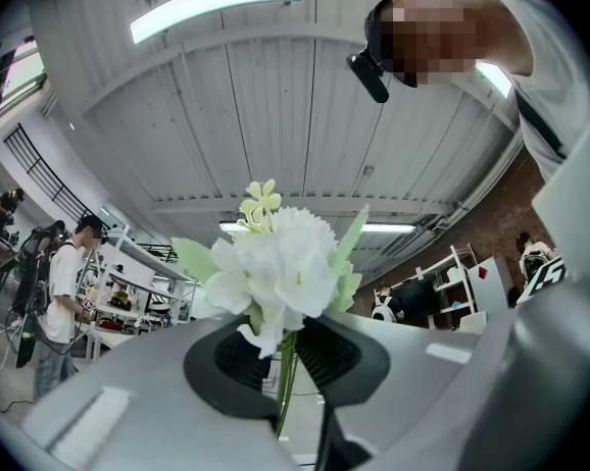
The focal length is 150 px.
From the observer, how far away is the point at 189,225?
2.978 m

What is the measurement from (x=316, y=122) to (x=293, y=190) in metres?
1.023

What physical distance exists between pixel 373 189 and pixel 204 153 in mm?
2464

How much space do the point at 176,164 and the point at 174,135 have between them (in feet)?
1.516

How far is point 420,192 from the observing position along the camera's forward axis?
2285 mm

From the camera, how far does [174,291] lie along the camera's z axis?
2808 mm

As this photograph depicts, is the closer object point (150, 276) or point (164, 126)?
point (164, 126)

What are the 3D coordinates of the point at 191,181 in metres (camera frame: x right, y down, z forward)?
(-1.547, -0.805, 1.946)

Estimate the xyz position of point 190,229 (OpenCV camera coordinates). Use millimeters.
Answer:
(-2422, -120, 3121)

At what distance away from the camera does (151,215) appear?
216.8cm

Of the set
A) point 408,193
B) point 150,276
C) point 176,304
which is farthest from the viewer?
point 150,276

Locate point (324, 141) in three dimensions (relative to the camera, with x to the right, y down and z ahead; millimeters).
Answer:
(349, -1088, 1599)

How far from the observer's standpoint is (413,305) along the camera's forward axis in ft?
9.186

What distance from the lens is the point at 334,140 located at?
5.202 ft

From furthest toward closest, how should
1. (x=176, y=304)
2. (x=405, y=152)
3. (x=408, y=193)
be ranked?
(x=176, y=304)
(x=408, y=193)
(x=405, y=152)

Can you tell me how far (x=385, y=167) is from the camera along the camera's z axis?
1896mm

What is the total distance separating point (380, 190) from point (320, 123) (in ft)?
4.786

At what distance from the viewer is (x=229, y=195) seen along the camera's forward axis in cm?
225.4

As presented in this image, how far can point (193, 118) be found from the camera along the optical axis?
1.203 meters

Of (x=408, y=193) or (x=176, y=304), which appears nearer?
(x=408, y=193)

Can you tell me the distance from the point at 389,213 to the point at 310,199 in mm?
1647

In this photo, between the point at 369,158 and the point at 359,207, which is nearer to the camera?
the point at 369,158

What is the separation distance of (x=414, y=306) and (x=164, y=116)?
523.5cm
